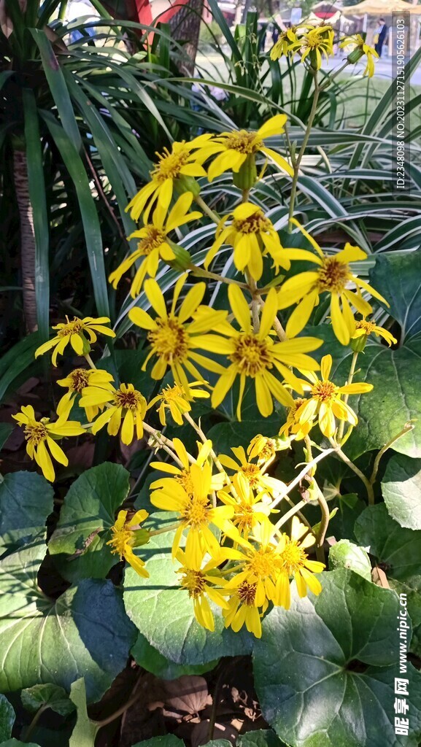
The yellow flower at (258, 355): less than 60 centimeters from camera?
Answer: yes
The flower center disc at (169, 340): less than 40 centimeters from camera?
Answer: yes
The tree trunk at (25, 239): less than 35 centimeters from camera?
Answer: no
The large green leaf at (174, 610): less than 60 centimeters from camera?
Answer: yes
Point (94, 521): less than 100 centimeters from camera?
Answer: yes
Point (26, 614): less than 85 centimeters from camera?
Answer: yes
